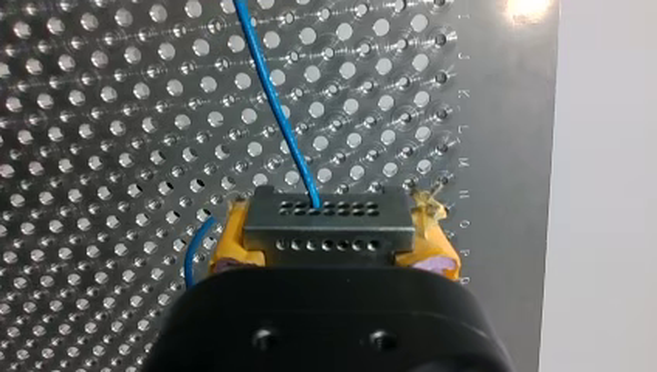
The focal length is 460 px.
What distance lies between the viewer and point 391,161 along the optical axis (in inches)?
11.00

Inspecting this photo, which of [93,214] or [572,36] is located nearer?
[572,36]

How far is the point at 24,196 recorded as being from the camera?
0.30 m

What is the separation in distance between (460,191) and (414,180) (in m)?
0.03

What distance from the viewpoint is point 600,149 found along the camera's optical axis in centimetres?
27.7

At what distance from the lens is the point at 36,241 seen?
31.5 centimetres

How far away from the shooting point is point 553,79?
25.7cm

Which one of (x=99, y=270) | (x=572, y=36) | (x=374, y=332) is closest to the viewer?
(x=374, y=332)

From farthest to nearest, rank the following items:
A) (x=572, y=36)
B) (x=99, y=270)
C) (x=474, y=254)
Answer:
(x=99, y=270)
(x=474, y=254)
(x=572, y=36)

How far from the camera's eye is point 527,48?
0.25 meters

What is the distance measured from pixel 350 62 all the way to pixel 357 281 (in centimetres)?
19.7

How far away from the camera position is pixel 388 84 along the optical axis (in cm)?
26.3

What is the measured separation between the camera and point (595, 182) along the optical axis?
285mm

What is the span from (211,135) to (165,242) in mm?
82

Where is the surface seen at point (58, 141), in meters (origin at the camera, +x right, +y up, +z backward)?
(-0.166, 0.031, -0.288)

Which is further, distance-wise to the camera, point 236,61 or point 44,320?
point 44,320

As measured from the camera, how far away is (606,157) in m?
0.28

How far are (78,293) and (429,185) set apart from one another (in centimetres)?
25.3

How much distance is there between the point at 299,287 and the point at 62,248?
0.957 ft

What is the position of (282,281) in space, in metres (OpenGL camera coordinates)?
(-0.008, -0.016, -0.084)

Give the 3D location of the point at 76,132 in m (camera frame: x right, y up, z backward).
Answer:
(-0.153, 0.036, -0.285)

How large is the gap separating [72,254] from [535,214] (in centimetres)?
30.4

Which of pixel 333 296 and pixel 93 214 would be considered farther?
pixel 93 214
